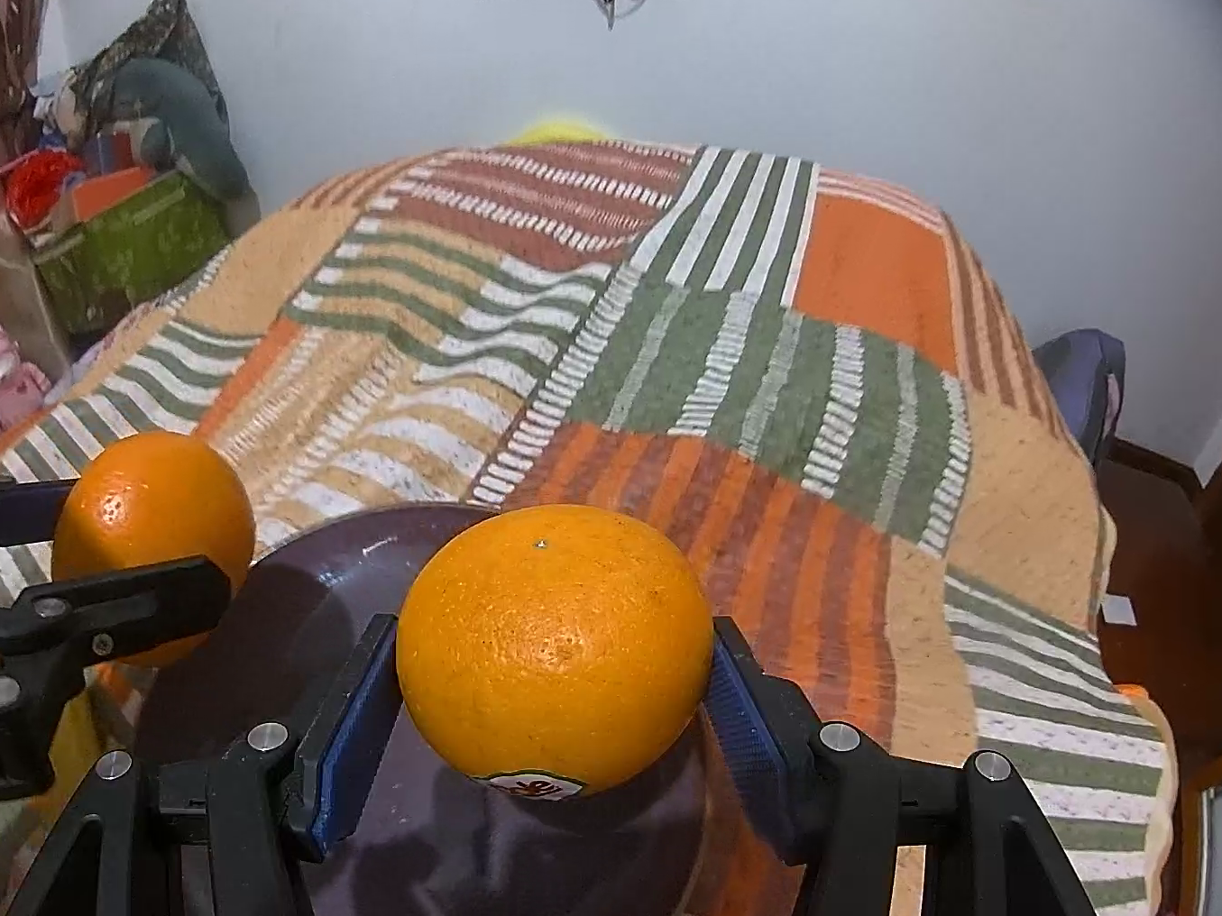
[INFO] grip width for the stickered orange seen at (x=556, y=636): 60 mm
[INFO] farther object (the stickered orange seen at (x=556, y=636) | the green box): the green box
